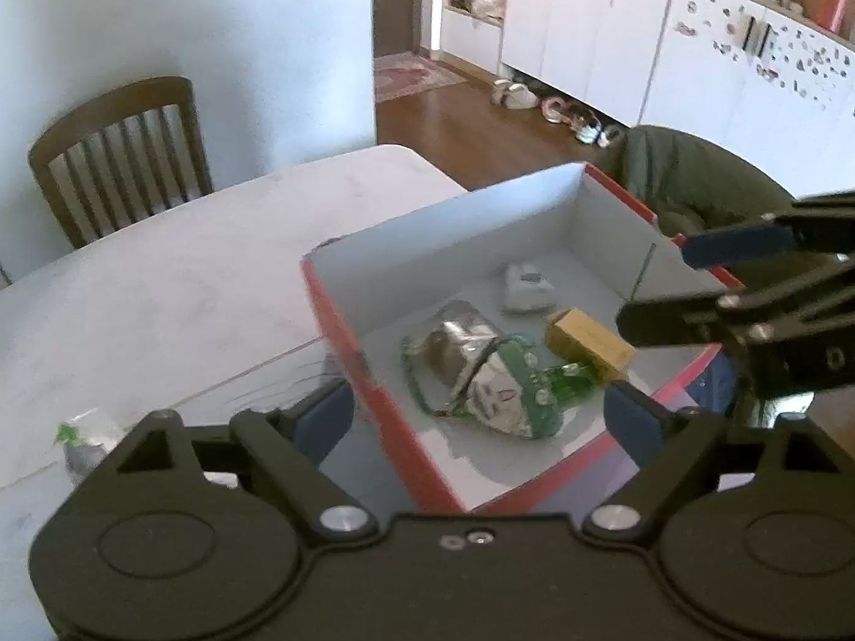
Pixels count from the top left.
### Who is nearer to the camera, the green plush toy or the yellow carton?
Options: the yellow carton | the green plush toy
the green plush toy

### Is the breadth of the small white plush smaller than 85 millimetres?
Options: No | Yes
Yes

### what is distance between the silver foil bag at [455, 346] and the red-rimmed cardboard box at [344, 340]
Options: 25 millimetres | 87 millimetres | 46 millimetres
87 millimetres

